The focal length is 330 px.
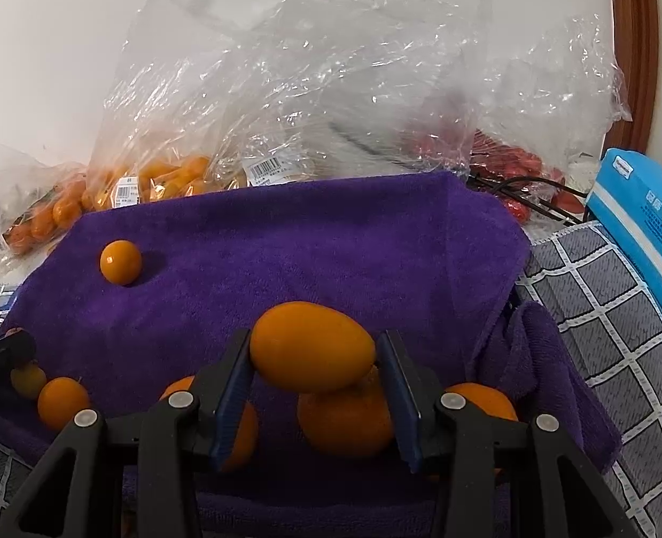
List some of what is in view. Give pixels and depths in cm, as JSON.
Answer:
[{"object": "oval orange fruit", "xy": [311, 348], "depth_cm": 9.8}, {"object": "round orange", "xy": [346, 423], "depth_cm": 10.6}]

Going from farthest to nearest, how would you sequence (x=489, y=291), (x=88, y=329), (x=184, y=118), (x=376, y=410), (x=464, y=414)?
(x=184, y=118)
(x=88, y=329)
(x=489, y=291)
(x=376, y=410)
(x=464, y=414)

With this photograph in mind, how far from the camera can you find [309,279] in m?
0.20

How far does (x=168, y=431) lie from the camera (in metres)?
0.06

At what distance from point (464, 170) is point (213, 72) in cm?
24.3

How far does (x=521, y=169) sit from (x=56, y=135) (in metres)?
0.57

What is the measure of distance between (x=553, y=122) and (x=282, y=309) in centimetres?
32.6

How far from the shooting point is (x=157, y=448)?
0.183 feet

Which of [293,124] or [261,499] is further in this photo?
[293,124]

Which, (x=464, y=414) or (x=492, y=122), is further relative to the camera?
(x=492, y=122)

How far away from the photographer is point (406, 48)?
0.17 metres

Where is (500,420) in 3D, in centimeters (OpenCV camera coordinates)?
(4.5, 4.1, 7.3)

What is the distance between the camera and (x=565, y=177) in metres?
0.25

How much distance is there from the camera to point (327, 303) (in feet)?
0.61

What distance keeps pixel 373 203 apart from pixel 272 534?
0.659 feet

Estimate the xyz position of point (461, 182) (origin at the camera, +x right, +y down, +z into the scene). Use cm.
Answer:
(9.0, -5.7, 20.6)

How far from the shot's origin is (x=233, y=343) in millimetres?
102

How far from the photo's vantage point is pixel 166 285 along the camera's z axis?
0.691 feet
